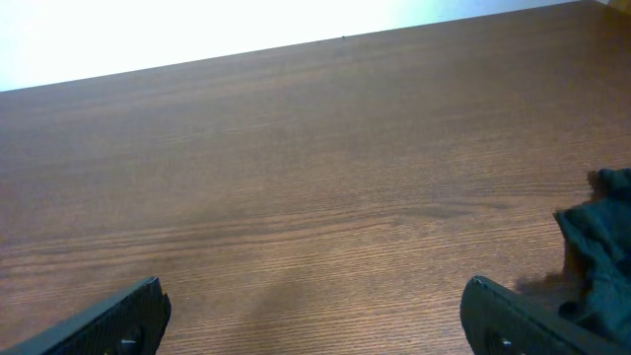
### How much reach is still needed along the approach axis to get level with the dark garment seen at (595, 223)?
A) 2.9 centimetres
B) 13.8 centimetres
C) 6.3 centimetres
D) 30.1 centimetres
B

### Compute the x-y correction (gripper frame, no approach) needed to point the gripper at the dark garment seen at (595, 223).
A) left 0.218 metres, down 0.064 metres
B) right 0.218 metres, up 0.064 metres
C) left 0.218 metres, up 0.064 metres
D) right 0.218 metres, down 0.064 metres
D

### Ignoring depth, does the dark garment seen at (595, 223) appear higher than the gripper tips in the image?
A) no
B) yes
B

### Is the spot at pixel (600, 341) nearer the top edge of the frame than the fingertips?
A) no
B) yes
A

